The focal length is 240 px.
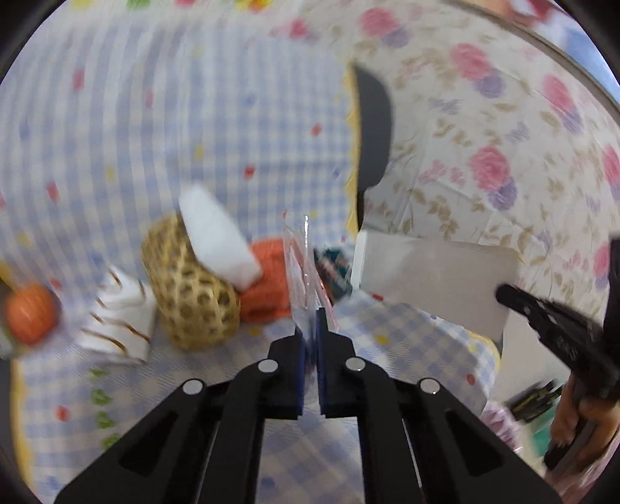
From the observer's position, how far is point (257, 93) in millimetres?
250

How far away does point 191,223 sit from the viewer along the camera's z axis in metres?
0.190

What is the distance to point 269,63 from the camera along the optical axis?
0.242 m

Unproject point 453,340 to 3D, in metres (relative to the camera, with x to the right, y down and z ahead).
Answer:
(0.187, 0.102, 0.257)

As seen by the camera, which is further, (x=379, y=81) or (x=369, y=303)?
(x=379, y=81)

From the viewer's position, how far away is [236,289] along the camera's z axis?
0.206 meters

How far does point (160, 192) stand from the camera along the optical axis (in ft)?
0.728

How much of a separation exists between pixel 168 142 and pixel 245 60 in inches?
5.83

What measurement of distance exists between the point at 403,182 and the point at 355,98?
0.864 ft

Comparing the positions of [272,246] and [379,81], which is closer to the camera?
[272,246]

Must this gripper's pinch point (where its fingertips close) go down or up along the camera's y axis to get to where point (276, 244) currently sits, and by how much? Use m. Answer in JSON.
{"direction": "up", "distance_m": 0.054}

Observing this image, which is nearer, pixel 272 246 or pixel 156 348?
pixel 156 348

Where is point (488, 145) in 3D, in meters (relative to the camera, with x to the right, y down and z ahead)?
(0.417, -0.272, 0.391)

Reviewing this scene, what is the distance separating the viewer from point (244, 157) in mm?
277

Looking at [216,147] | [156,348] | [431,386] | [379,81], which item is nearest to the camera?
[431,386]

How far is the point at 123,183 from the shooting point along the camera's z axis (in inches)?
7.13

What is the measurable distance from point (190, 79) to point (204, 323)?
26.4 cm

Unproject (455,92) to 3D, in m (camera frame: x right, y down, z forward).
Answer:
(0.340, -0.397, 0.374)

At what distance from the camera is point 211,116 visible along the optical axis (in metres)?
0.226

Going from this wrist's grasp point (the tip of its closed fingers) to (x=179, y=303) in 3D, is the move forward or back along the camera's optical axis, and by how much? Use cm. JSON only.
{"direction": "forward", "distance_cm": 3.1}

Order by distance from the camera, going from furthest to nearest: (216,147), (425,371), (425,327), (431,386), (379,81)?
(379,81)
(425,327)
(216,147)
(425,371)
(431,386)

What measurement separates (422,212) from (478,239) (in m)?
0.167

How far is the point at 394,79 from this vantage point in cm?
43.1

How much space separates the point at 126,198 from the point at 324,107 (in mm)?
309

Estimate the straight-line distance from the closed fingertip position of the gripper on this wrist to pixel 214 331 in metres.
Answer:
0.100

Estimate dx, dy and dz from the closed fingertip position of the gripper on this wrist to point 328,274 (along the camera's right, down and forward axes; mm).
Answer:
(23, -20, 148)

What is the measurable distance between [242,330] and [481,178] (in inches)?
22.95
